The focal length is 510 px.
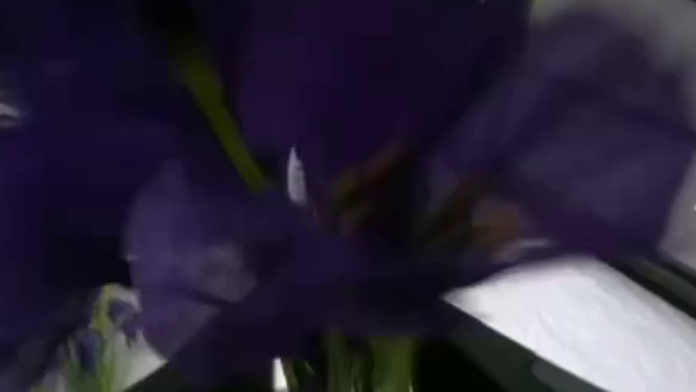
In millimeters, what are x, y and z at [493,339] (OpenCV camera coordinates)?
(22, 23, 81)

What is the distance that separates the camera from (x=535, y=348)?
13.16 inches

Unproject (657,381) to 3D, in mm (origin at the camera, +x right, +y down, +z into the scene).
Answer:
(181, 110, 310)

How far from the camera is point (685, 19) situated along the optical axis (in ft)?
6.544

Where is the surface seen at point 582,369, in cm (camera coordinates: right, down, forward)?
(14.3, 10.7, 32.1)

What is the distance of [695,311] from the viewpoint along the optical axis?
33.3 centimetres

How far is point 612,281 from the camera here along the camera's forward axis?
0.361 meters

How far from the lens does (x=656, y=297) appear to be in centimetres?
34.8

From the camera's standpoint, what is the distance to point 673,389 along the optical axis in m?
0.306

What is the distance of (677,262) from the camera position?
347 mm

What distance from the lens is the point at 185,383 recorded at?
0.061m

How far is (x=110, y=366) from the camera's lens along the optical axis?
0.356 metres
